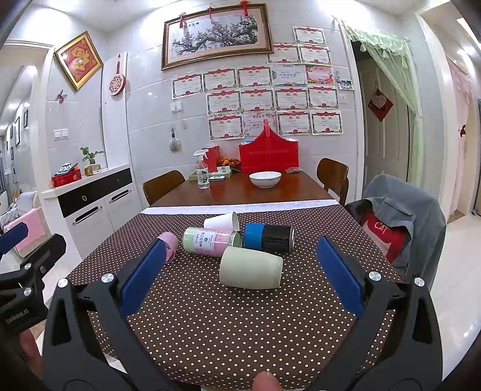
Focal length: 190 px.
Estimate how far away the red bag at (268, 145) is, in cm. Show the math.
Physical span ≈ 41.9 cm
Opposite edges: (238, 147), (298, 144)
Span in pixels = √((298 − 238)² + (147 − 144)²) = 60 px
Depth = focal length × physical span ÷ span in pixels = 190 × 41.9 ÷ 60 = 132.7 cm
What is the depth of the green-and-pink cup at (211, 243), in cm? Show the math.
Physical span ≈ 6.4 cm
Opposite edges: (210, 256), (213, 228)
Span in pixels = √((213 − 210)² + (256 − 228)²) = 28 px
Depth = focal length × physical span ÷ span in pixels = 190 × 6.4 ÷ 28 = 43.4 cm
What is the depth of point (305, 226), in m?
0.521
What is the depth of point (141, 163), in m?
1.574
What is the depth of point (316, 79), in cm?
124.5
